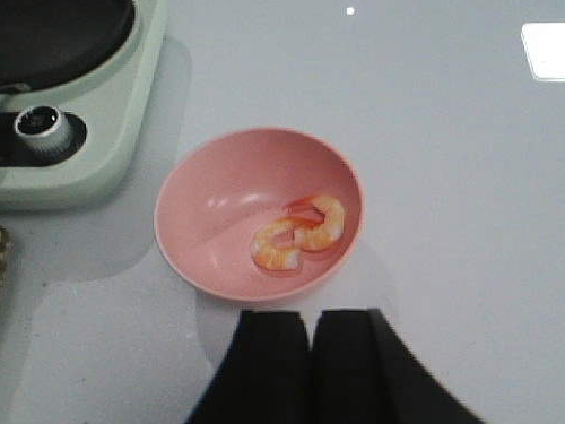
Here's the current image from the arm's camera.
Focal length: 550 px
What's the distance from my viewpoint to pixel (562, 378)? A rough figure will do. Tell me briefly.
The z-distance from the camera to pixel (562, 378) is 34 centimeters.
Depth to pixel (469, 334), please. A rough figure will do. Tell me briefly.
The photo places pixel (469, 334) at a depth of 36 centimeters.
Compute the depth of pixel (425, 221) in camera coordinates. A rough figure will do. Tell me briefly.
Looking through the camera, pixel (425, 221) is about 41 centimeters away.
